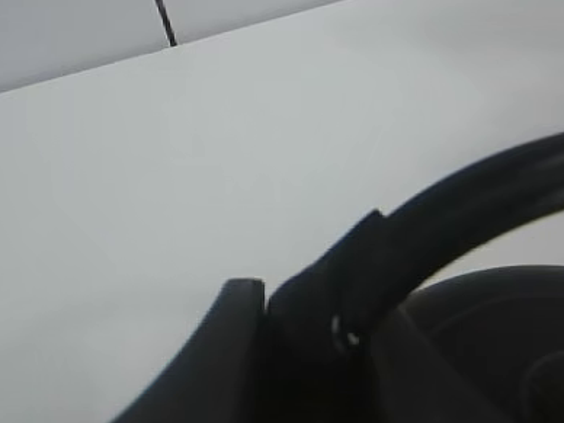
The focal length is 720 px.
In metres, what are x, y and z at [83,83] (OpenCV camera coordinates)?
(-0.117, -0.075, 0.420)

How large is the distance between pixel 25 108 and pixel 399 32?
0.218 metres

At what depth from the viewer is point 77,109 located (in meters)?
0.402

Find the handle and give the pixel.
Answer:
[534, 186]

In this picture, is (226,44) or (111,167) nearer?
(111,167)

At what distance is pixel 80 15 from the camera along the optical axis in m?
0.406

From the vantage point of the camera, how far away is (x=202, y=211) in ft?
1.076

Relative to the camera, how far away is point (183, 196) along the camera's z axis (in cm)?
33.7

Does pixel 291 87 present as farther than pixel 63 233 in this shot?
Yes

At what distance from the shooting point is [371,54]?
1.280 feet

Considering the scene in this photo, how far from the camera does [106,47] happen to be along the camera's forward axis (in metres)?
0.424

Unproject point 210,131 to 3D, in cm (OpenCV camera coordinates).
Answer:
(-3.7, -4.1, 36.8)

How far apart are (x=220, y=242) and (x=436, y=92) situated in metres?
0.136

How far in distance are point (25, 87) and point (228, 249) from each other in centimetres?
19.6

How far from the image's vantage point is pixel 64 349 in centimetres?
28.8

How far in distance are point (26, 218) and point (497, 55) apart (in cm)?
25.0

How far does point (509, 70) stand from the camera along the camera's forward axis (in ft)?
1.183

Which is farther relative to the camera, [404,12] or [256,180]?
[404,12]
